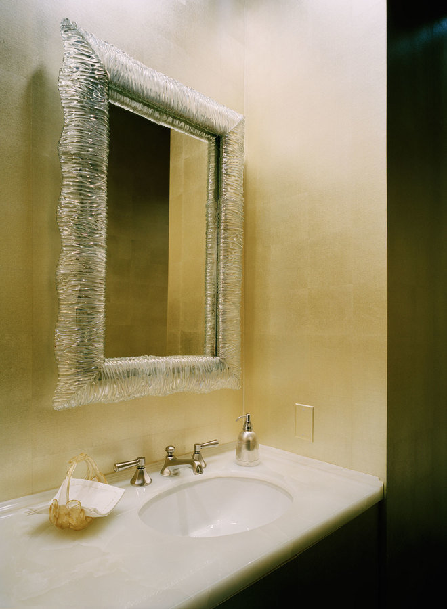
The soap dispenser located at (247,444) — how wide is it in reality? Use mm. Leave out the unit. 73
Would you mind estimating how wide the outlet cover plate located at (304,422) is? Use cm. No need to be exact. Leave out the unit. 6
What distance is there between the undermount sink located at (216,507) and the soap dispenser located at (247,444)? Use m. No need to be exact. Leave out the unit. 0.21
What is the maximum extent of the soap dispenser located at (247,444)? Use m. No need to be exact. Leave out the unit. 0.16
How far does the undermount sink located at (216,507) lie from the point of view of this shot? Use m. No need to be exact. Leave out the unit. 1.43
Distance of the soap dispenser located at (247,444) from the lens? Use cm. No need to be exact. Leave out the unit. 151
